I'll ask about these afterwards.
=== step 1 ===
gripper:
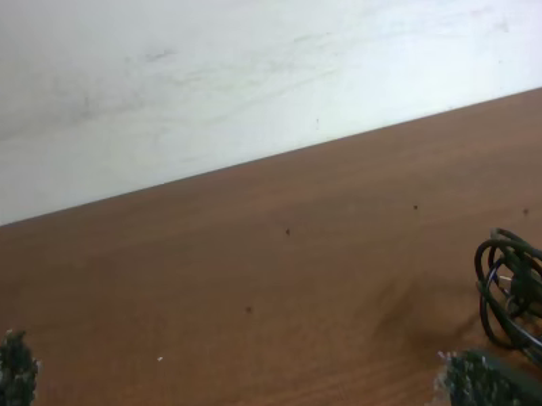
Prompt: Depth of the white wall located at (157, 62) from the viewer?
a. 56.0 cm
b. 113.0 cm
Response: a

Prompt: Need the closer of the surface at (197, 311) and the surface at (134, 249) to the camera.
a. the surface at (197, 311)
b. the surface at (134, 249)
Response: a

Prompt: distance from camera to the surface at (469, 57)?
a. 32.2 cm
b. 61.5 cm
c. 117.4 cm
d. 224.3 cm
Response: b

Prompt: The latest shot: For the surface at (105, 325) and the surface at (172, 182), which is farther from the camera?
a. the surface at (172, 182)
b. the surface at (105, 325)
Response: a

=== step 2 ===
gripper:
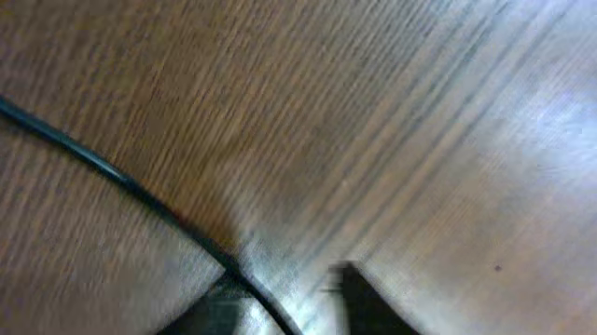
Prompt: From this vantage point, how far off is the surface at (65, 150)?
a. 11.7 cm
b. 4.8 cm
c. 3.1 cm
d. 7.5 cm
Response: d

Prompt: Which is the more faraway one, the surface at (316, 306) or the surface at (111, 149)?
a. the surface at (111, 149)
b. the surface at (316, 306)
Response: b

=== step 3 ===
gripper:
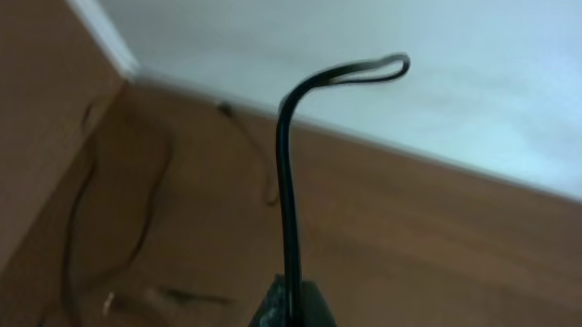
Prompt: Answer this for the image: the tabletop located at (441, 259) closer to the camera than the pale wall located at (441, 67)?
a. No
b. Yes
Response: a

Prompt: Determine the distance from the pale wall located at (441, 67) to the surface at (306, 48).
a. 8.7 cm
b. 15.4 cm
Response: b

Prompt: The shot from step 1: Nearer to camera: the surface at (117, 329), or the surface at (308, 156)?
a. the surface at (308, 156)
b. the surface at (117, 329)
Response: b

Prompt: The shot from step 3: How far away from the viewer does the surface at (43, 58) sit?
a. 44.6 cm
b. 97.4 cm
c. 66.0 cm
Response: a

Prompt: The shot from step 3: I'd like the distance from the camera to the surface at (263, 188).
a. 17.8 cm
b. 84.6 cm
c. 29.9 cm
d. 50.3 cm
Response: d

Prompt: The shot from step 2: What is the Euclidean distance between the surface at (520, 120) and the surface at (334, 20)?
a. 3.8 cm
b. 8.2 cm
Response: b

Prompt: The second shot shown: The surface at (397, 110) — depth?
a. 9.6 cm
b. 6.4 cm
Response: a

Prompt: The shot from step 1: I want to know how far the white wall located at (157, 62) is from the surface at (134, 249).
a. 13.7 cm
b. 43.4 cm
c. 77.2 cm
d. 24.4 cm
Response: d

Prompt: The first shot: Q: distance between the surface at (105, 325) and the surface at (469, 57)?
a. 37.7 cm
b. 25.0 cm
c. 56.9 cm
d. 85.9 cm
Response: c

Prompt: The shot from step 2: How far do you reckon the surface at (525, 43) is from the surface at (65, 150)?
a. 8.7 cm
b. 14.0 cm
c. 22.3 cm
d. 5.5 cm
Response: b

